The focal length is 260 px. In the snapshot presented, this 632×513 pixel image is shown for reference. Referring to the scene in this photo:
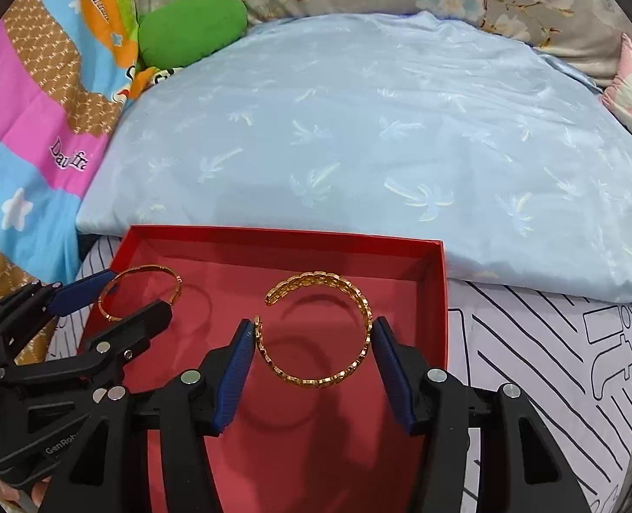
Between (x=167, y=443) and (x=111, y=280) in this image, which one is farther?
(x=111, y=280)

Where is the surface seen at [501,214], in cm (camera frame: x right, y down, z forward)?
(13.3, -3.1, 15.6)

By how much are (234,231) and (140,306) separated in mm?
126

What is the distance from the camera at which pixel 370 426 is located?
13.3 centimetres

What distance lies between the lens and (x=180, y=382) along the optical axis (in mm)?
67

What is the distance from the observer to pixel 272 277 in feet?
0.636

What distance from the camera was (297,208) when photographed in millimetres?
187

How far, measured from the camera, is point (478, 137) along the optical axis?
203mm

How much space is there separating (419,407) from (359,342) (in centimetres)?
9.9

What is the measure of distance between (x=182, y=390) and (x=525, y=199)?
0.245 meters

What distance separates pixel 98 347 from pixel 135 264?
0.142m

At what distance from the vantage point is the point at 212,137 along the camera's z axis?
0.839ft

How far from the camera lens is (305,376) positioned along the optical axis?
6.13 inches

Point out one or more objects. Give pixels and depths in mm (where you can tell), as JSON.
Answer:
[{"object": "bangle", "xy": [141, 291]}, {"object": "cuff", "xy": [317, 327], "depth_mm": 171}]

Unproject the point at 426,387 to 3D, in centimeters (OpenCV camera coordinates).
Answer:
(3.4, 4.0, 6.9)

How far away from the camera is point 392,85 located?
0.886 feet

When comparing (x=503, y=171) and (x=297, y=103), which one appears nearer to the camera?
(x=503, y=171)

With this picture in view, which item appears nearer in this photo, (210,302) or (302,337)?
(302,337)
